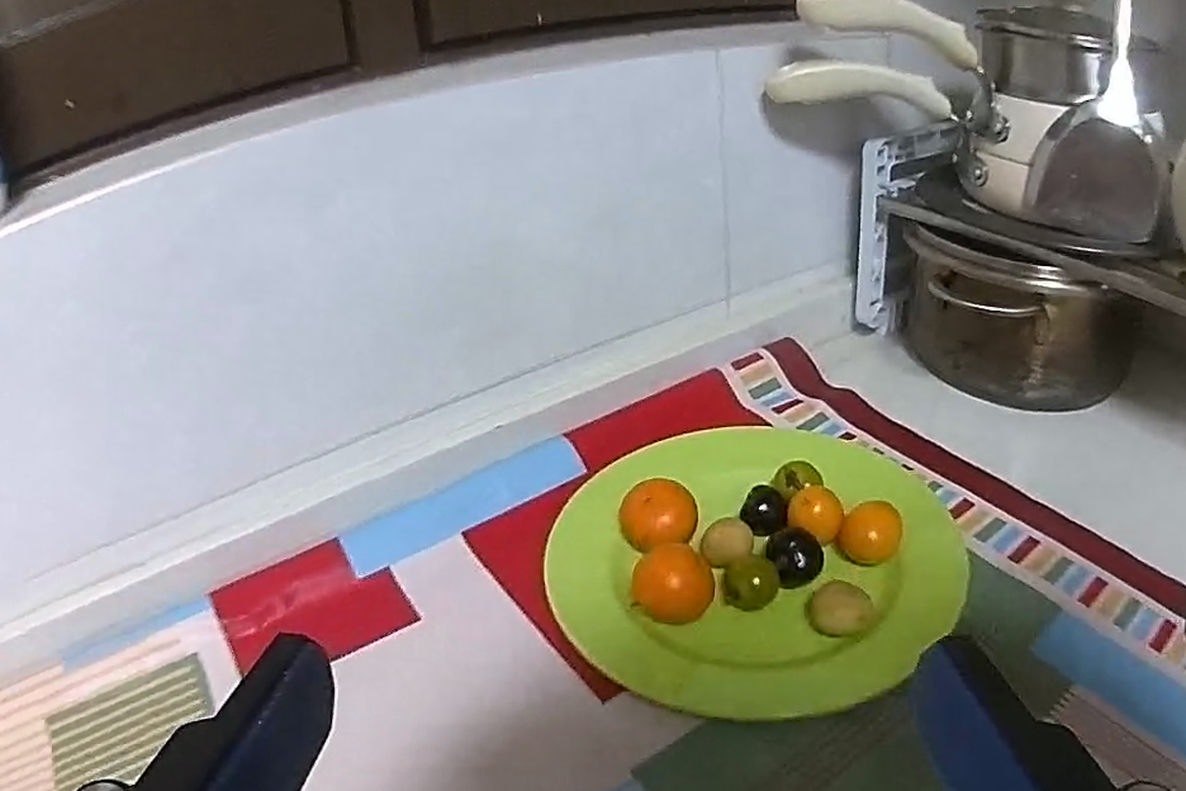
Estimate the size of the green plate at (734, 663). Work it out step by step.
True size ≈ 21.8 cm
Edges: (545, 573), (968, 573)
Size in the image = 968 − 545 = 423 px
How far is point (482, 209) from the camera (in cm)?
42.6
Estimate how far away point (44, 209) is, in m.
0.288
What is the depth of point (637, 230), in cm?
49.5
